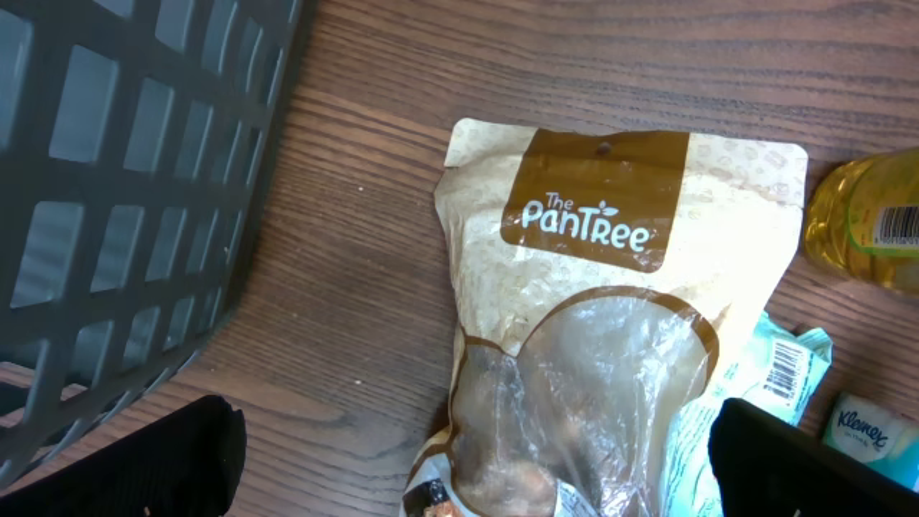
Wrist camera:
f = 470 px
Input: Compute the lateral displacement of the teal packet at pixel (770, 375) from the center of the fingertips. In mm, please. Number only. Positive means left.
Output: -145
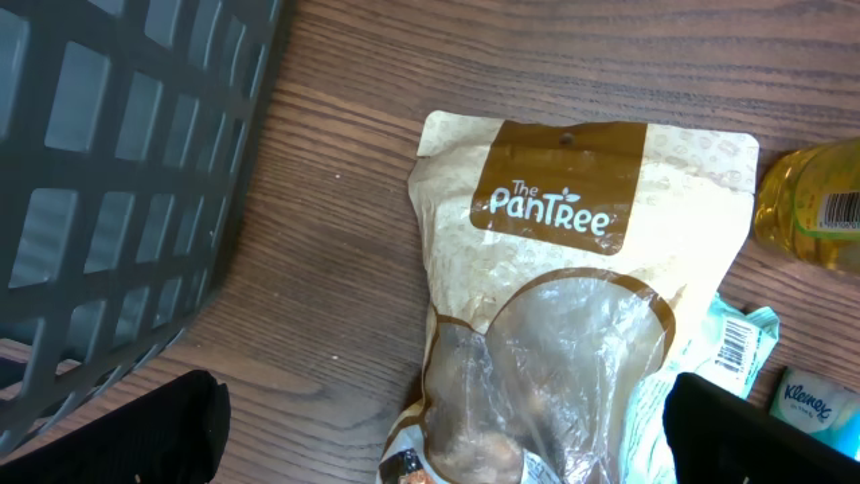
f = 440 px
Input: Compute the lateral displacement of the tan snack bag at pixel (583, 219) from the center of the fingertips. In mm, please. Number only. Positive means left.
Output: -68
